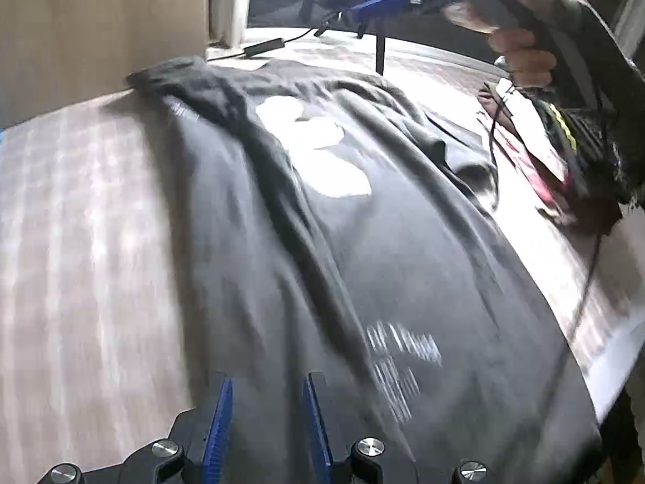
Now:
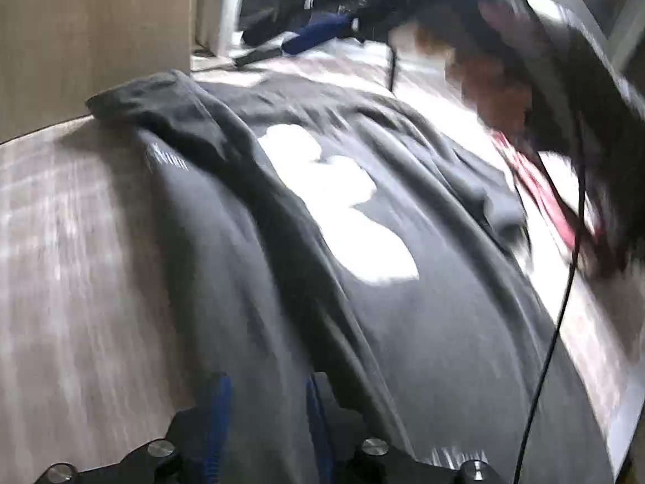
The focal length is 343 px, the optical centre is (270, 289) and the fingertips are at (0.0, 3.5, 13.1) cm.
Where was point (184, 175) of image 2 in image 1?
[196, 126]
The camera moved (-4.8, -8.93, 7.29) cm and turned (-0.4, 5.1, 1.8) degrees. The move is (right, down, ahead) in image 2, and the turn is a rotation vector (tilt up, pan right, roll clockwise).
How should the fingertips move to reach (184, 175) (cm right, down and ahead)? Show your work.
Same point in image 1: (196, 126)
Lens distortion: too large to triangulate
Depth: about 24.4 cm
Right of the camera: about -6.6 cm
Down from the camera: about -8.6 cm
Offset = (right, down, depth) - fingertips = (-6.6, -8.6, 24.4) - (0.0, 3.5, 13.1) = (-6.6, -12.1, 11.3) cm
Would closing now pinch that exact spot? no
